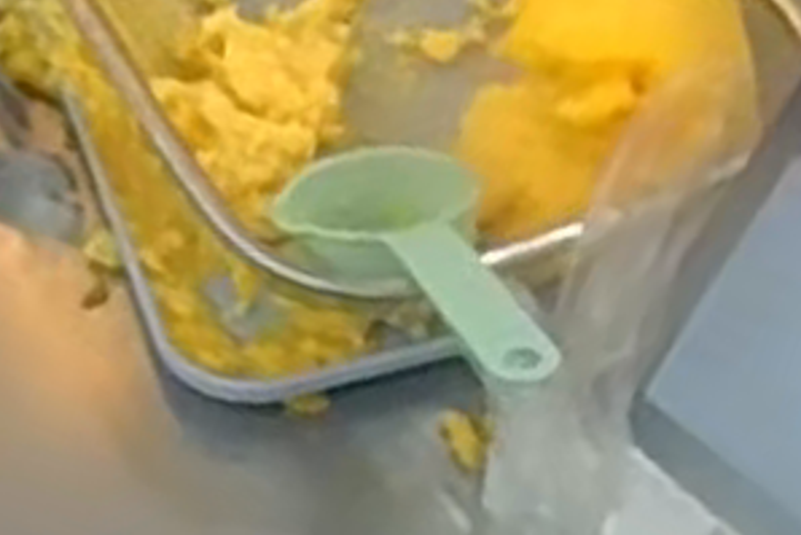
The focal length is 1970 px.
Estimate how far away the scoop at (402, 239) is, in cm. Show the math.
Edge pixels: (288, 182), (559, 368)
Physical span ~ 9.6 cm
Apparent span = sqrt((559 - 288)**2 + (368 - 182)**2) = 329 px
Distance = focal length * physical span / apparent span = 1970 * 9.6 / 329 = 57.5 cm
